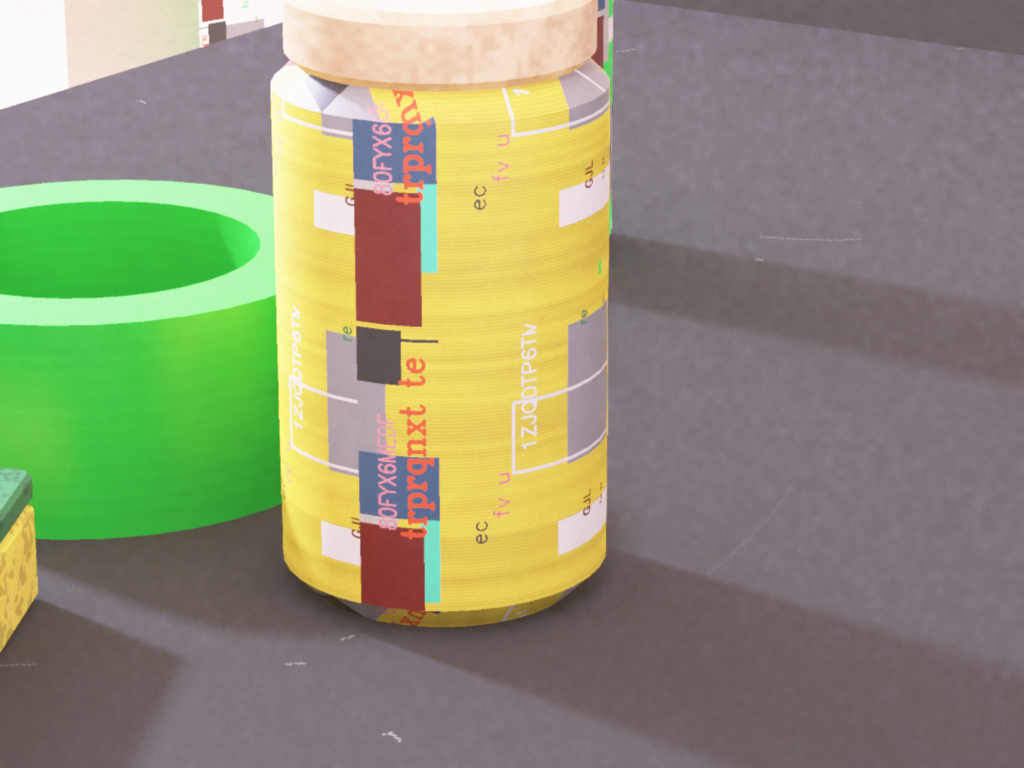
- Along the viewing direction, how far away is the jar near <442, 304> (centimetres)? No need to be exact. Just the number.
= 62
- I need to know which of the surface at <872, 367> and the surface at <520, 565> is farther from the camera.
= surface at <872, 367>
- In this picture, how far from the camera is the surface at <449, 81> (centimetres)? No need to be exact. Just the number.
= 61
- how far is it the surface at <449, 81> to the jar near <442, 304>
Answer in centimetres. No need to be exact. Just the number.
= 4
- Let me know the depth of the surface at <485, 606>. Answer in centimetres. No need to be exact. Just the number.
= 64
- So how far is the surface at <520, 565> from the surface at <523, 157> (centimetres)? No need to be exact. Just the number.
= 8
- the surface at <523, 157> further than 100 cm from cam
(Y/N)
= N.
